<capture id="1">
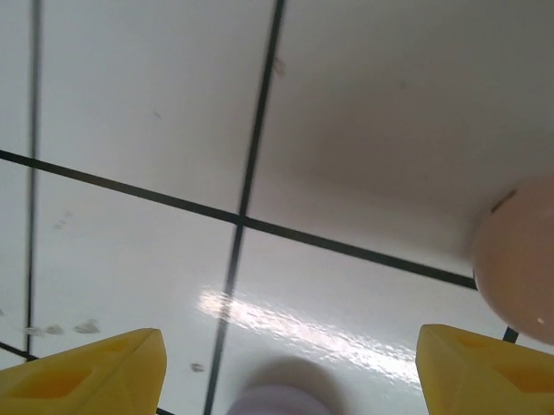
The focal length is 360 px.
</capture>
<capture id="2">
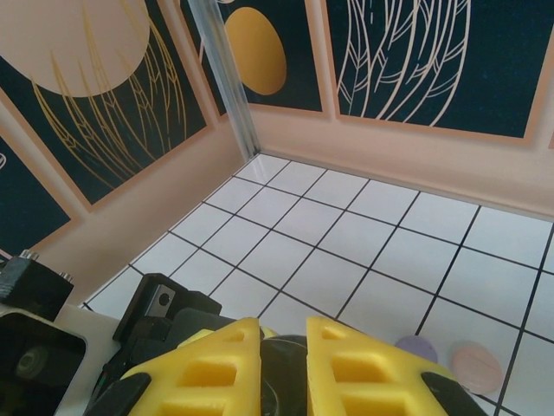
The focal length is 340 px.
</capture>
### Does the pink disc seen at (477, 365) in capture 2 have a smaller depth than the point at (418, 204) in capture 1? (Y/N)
N.

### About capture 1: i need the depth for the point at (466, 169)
Approximately 112 mm.

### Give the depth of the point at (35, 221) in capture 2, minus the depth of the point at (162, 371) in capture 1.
490 mm.

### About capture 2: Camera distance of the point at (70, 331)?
Approximately 117 mm.

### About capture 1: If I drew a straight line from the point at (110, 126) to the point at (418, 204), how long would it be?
Approximately 121 mm.

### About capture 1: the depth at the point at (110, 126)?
Approximately 144 mm.

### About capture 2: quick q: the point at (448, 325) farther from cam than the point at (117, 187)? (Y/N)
N.

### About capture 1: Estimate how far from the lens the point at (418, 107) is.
Approximately 112 mm.

